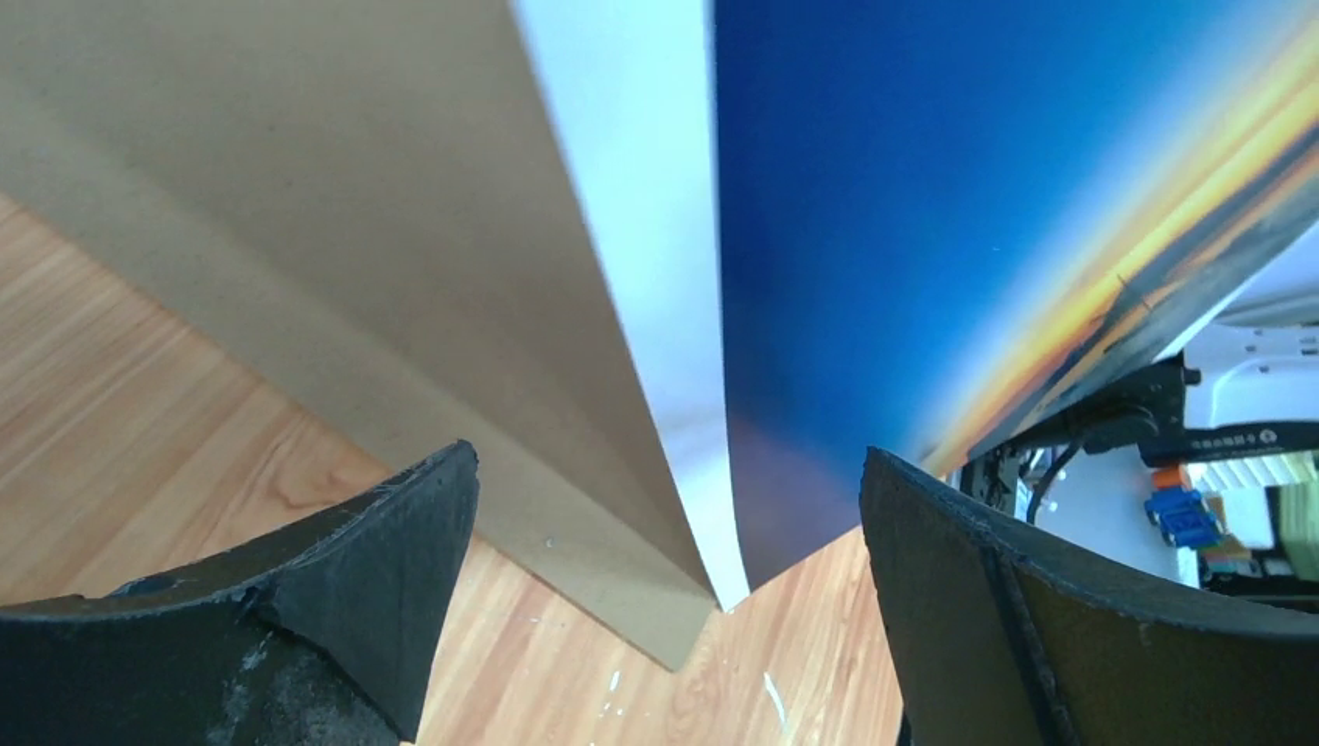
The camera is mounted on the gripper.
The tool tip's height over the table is 15.2 centimetres.
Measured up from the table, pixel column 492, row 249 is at 1.6 centimetres.
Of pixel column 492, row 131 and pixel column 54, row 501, pixel column 492, row 131 is higher.
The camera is 26.7 centimetres above the table.
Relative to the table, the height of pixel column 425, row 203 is 1.5 centimetres.
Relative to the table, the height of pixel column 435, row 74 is 2.2 centimetres.
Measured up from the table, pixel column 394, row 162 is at 1.6 centimetres.
